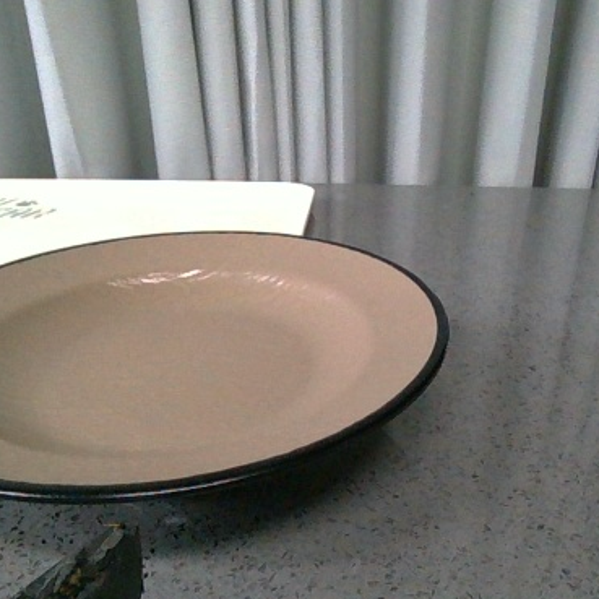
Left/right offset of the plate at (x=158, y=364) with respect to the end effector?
left 9.0 centimetres
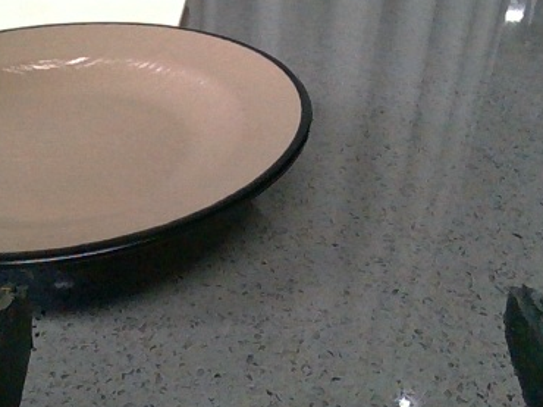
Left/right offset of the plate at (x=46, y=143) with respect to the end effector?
left 9.0 centimetres
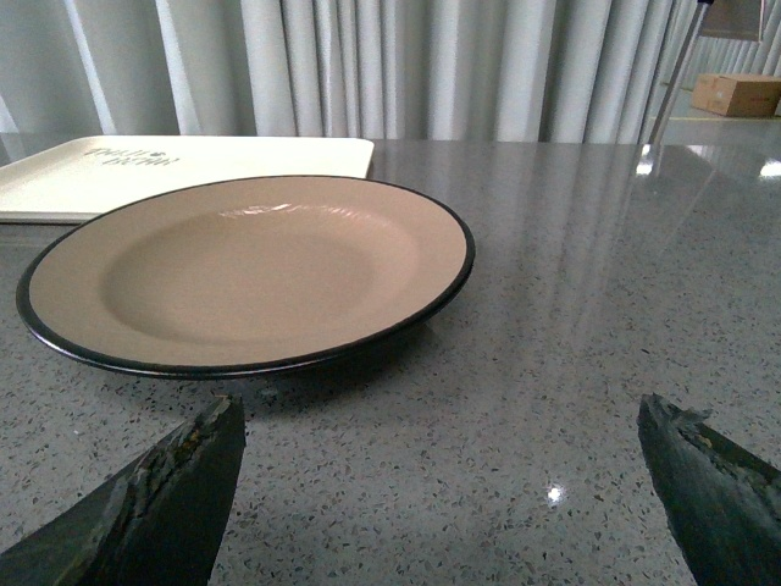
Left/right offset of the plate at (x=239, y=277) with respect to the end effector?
left 10.0 centimetres
